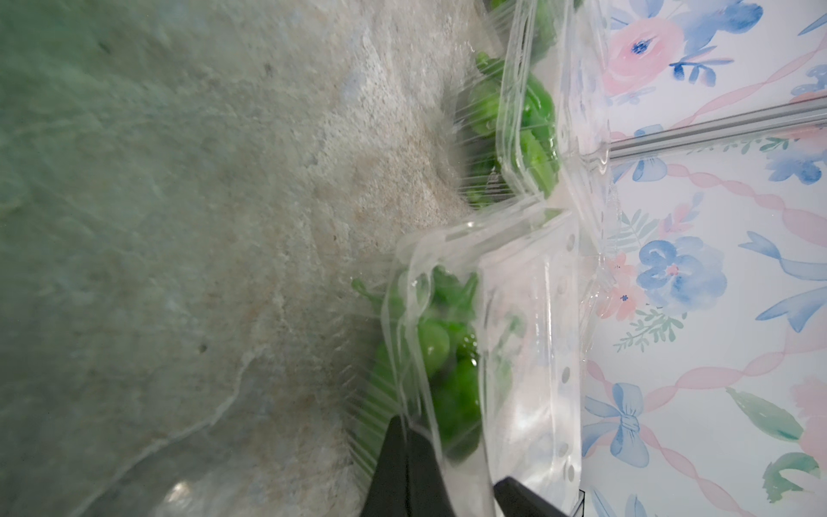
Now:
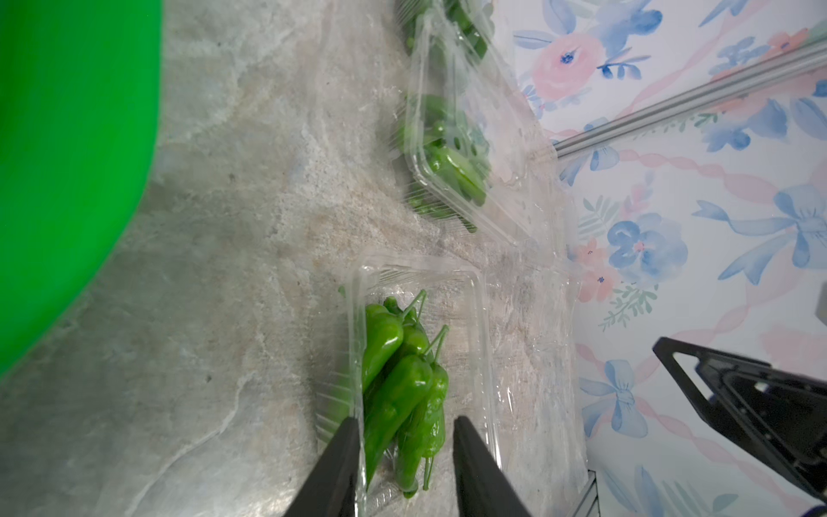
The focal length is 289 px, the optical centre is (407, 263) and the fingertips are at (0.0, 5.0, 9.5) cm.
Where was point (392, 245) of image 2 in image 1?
[443, 215]
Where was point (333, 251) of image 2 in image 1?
[380, 206]
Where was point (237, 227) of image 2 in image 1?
[267, 141]
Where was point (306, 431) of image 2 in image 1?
[321, 431]
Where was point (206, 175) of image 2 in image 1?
[233, 55]
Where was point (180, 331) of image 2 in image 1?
[169, 273]
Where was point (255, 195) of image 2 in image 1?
[295, 104]
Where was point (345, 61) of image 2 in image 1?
out of view
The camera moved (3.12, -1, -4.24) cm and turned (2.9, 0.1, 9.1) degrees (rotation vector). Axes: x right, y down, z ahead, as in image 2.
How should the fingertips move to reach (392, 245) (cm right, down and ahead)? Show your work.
In image 1: (443, 215)
Lens distortion: small
With the camera's turn undone = (443, 215) rotated by (-2.9, -0.1, -9.1) degrees = (435, 225)
Parallax in x = 435 - 392 = 43 px
Pixels from centre = 435 - 407 = 28 px
Depth = (focal length · move right - pixels from centre · move ahead) / parallax = (289 · 3.12 - 28 · (-4.24)) / 43 = (901.68 - (-118.72)) / 43 = 1020.4 / 43 = 23.7 cm
Right of the camera = (x - centre x) · depth / focal length = (392 - 407) · 23.7 / 289 = -1.2 cm
Down from the camera = (y - centre y) · depth / focal length = (245 - 263) · 23.7 / 289 = -1.5 cm
Offset = (right, down, depth) - fingertips = (-1.2, -1.5, 23.7) - (0.0, 5.0, 9.5) = (-1.2, -6.5, 14.2) cm
Would the fingertips close on that exact spot? no
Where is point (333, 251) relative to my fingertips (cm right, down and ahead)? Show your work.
In image 1: (380, 206)
Lens distortion: small
With the camera's turn undone = (380, 206) rotated by (-2.9, -0.1, -9.1) degrees = (372, 226)
Parallax in x = 372 - 333 = 39 px
Pixels from centre = 372 - 407 = -35 px
Depth = (focal length · move right - pixels from centre · move ahead) / parallax = (289 · 3.12 - (-35) · (-4.24)) / 39 = (901.68 - 148.4) / 39 = 753.28 / 39 = 19.3 cm
Right of the camera = (x - centre x) · depth / focal length = (333 - 407) · 19.3 / 289 = -4.9 cm
Down from the camera = (y - centre y) · depth / focal length = (251 - 263) · 19.3 / 289 = -0.8 cm
Offset = (right, down, depth) - fingertips = (-4.9, -0.8, 19.3) - (0.0, 5.0, 9.5) = (-4.9, -5.8, 9.8) cm
Would the fingertips close on that exact spot? no
